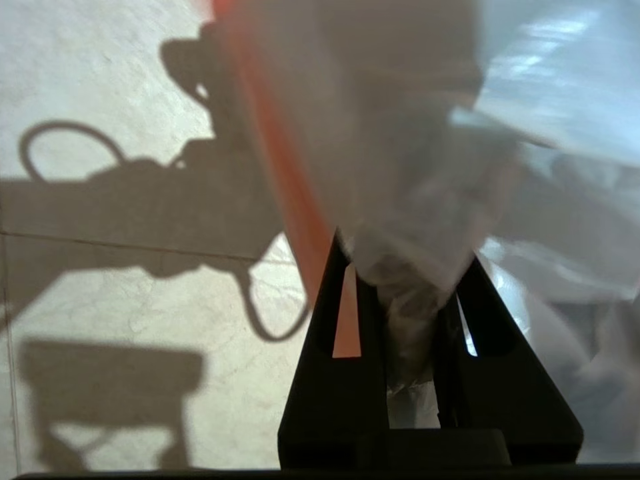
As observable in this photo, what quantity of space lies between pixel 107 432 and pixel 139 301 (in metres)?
0.143

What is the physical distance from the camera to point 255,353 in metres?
0.408

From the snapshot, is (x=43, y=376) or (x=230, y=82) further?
(x=43, y=376)

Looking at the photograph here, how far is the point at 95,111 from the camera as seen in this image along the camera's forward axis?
328 millimetres

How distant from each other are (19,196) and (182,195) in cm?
11.7

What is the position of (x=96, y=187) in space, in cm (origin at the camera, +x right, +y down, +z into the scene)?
(-17.0, -4.0, 34.6)

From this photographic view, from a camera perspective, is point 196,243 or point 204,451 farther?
point 204,451

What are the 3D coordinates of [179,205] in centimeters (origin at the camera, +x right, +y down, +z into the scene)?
(-11.1, -2.7, 35.6)

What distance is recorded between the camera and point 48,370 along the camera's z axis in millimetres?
395

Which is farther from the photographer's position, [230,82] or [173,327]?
[173,327]

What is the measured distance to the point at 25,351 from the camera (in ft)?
1.271

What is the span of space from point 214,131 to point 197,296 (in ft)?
0.463

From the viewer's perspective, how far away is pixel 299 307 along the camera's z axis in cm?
39.6

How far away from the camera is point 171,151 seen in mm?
342

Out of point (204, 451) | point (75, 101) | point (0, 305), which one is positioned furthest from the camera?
point (204, 451)

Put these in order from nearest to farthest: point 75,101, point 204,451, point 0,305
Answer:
point 75,101 < point 0,305 < point 204,451

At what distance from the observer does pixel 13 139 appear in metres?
0.331

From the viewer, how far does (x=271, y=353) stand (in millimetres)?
409

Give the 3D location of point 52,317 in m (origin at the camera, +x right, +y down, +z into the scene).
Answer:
(-0.223, 0.065, 0.379)

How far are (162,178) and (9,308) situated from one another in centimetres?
16.9

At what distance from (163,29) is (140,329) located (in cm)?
24.2

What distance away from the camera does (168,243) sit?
36.6 centimetres

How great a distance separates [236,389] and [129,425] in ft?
0.345
